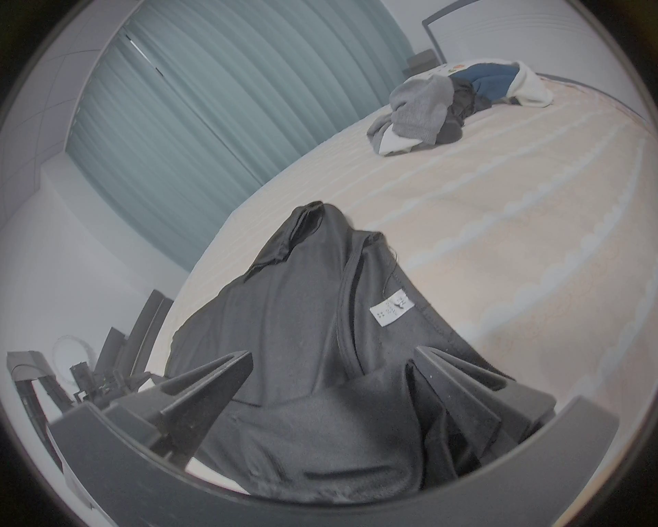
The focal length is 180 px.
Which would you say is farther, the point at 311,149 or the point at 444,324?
the point at 311,149

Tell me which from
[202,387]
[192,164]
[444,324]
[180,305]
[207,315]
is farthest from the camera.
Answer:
[192,164]

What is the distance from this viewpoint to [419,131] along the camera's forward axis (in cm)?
23.8

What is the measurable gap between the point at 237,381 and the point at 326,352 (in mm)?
85

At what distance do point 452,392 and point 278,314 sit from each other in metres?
0.195

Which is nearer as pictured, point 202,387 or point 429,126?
point 202,387

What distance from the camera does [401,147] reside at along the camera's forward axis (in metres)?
0.282

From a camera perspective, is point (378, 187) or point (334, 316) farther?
point (378, 187)

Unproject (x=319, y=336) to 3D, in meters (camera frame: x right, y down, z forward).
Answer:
(-0.008, 0.068, 0.159)

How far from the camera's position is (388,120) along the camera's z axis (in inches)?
12.94

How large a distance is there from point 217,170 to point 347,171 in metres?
1.485

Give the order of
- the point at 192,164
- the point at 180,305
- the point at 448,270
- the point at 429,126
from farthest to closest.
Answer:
the point at 192,164 → the point at 180,305 → the point at 429,126 → the point at 448,270

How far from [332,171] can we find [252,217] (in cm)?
40.2

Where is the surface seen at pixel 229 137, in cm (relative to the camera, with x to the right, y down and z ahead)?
(-79.4, -101.2, 112.1)

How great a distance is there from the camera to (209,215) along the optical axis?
1.588m

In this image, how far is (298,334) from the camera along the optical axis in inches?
6.89

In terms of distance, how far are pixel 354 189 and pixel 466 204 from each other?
20.0 centimetres

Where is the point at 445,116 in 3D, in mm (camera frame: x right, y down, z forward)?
(205, -257, 218)

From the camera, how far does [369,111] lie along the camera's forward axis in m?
1.100

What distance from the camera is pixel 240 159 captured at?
1.260 meters

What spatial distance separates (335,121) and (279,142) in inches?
18.13

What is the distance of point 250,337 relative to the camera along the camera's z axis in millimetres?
214

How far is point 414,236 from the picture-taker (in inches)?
6.85
